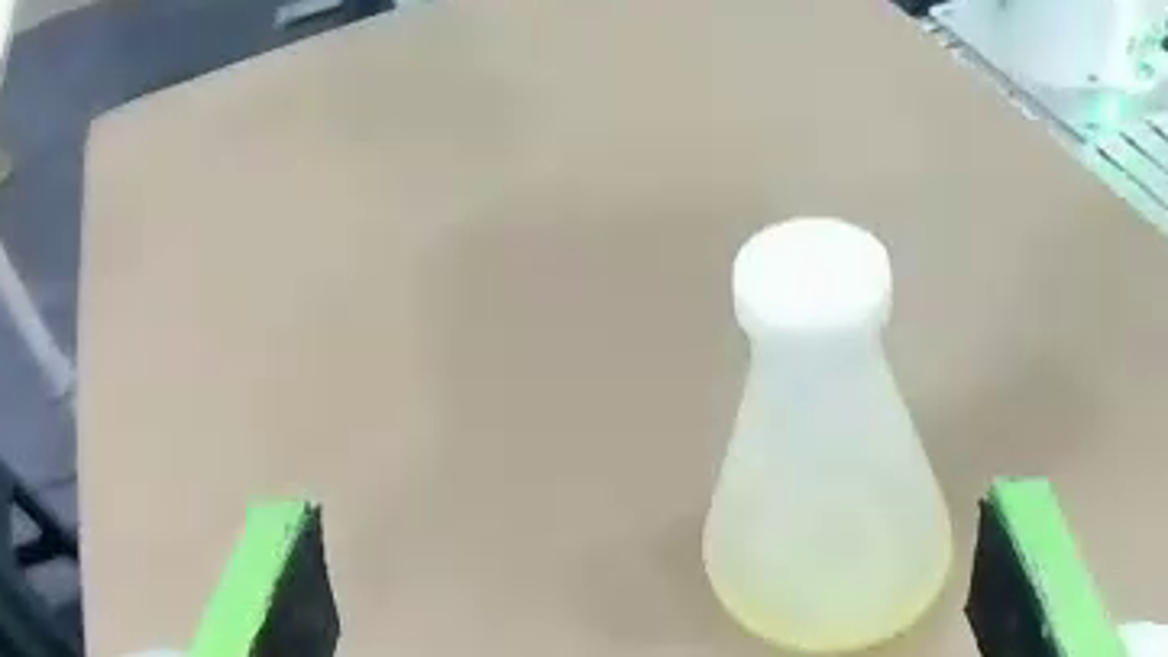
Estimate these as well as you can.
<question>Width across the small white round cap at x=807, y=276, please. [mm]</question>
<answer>Approximately 50 millimetres.</answer>
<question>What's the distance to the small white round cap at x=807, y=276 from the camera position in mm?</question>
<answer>That's 371 millimetres.</answer>
